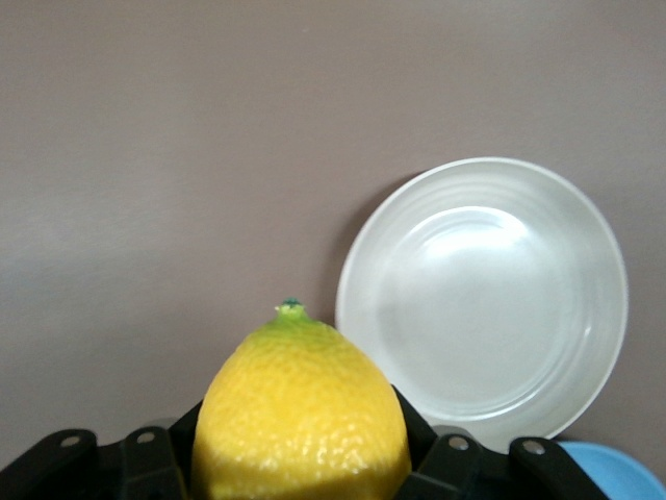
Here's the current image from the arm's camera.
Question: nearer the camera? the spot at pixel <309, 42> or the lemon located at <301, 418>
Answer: The lemon located at <301, 418> is the nearer one.

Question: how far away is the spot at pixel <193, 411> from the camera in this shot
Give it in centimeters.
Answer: The camera is 12.8 centimeters from the spot at pixel <193, 411>.

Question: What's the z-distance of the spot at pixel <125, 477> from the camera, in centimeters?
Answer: That's 9.0 centimeters.

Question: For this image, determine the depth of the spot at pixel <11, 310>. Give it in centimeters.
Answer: It's about 25.2 centimeters away.

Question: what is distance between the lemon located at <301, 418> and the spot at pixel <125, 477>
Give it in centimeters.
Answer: Close to 4.2 centimeters.

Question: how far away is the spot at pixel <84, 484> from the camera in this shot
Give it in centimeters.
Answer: I'd say 10.0 centimeters.

